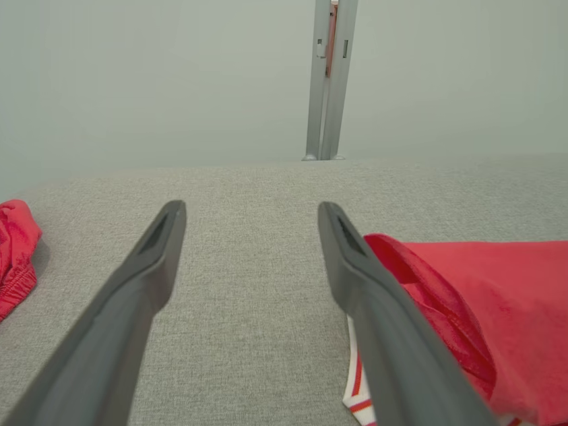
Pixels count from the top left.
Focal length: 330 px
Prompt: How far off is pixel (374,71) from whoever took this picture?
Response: 71.6 centimeters

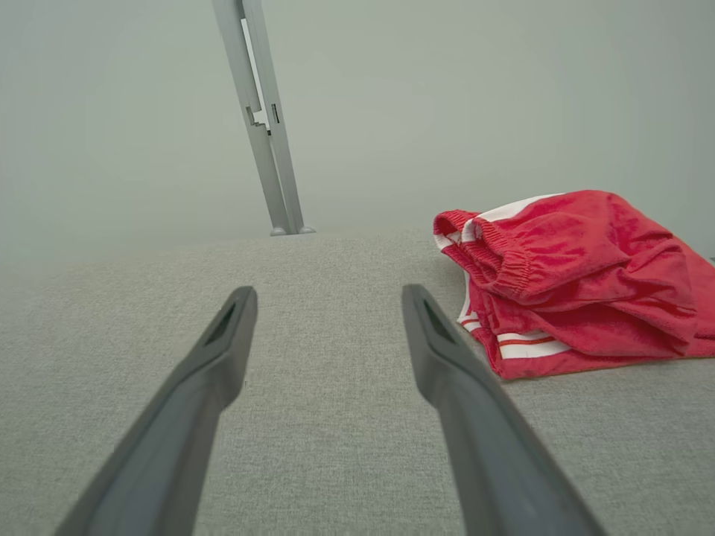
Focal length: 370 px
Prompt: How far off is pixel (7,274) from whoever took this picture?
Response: 51.2 centimeters

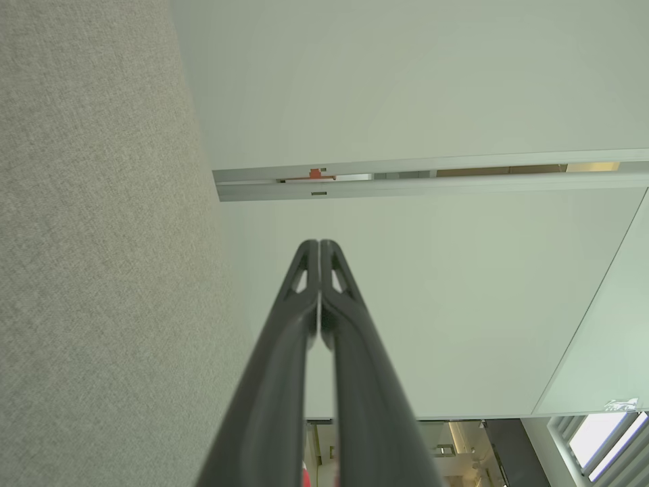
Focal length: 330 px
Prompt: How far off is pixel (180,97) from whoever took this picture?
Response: 31.8 centimeters

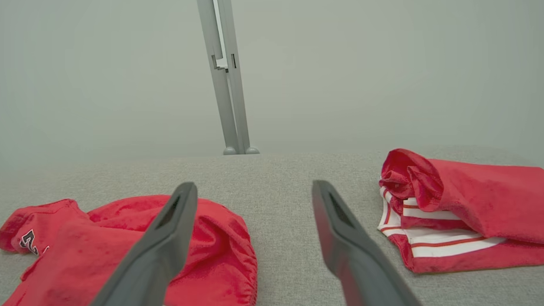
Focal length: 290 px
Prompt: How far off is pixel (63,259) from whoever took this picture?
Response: 25.1 centimeters

